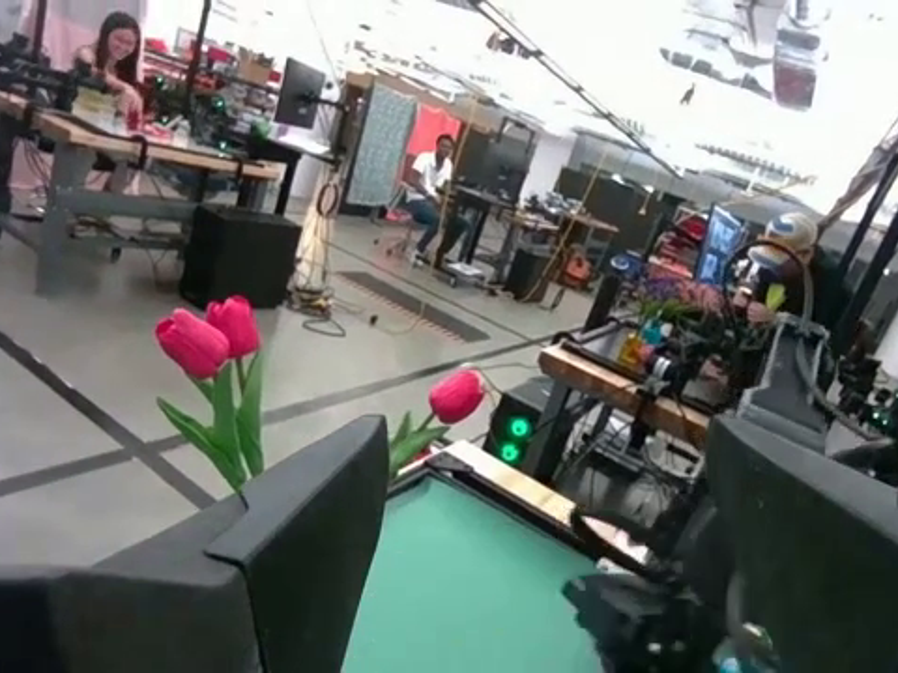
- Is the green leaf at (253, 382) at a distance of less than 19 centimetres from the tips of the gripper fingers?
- No.
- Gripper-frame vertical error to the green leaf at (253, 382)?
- 13.4 centimetres down.
